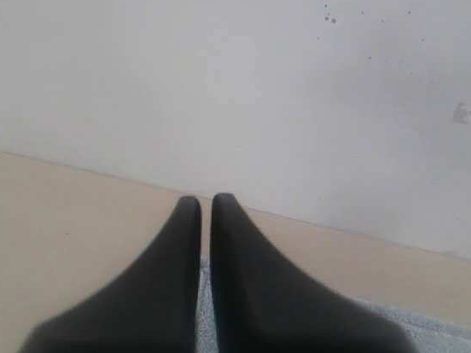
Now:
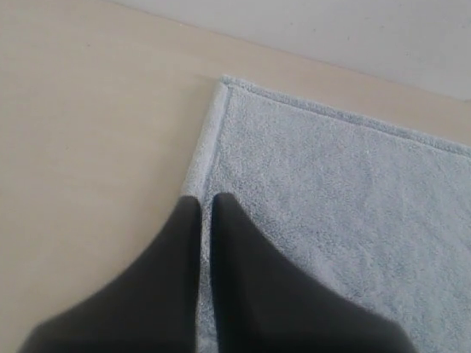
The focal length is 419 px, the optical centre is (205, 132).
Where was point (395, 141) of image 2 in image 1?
hidden
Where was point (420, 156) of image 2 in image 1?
hidden
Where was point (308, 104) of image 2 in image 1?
hidden
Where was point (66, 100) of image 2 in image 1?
[39, 313]
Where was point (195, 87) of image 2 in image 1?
hidden
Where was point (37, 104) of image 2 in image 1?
[9, 324]
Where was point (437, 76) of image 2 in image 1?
[410, 233]
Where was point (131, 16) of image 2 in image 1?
[112, 189]
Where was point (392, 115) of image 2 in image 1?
[368, 286]
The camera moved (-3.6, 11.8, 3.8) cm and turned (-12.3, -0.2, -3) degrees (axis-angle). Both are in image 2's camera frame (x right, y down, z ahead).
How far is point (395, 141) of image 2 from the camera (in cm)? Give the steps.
Match in image 1: hidden, so can't triangulate
Depth by eye ≈ 52.5 cm
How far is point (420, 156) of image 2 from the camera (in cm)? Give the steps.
Match in image 1: hidden, so can't triangulate
Depth by eye ≈ 50.8 cm
